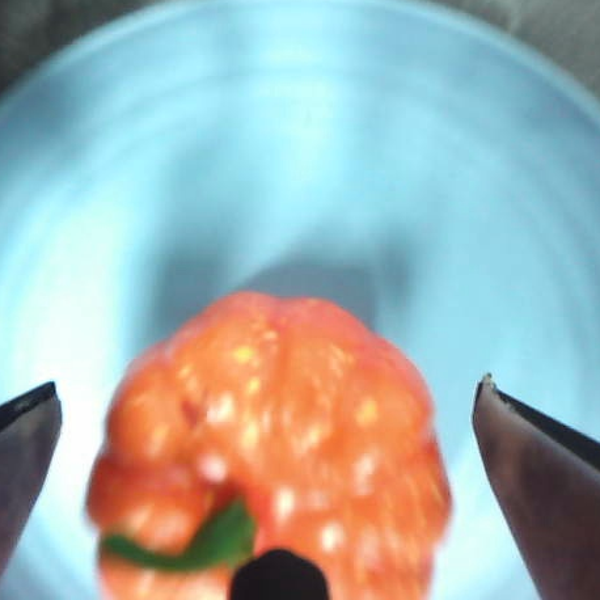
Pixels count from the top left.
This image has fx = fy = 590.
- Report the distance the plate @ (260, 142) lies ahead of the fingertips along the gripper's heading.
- 1.9 inches.
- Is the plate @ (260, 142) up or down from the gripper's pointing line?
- Up.
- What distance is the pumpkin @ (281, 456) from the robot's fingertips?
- 0.9 inches.
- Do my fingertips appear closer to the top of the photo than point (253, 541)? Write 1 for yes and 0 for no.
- 1.
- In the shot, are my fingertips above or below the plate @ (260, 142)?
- Below.
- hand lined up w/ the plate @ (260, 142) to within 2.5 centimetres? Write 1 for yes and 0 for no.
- 0
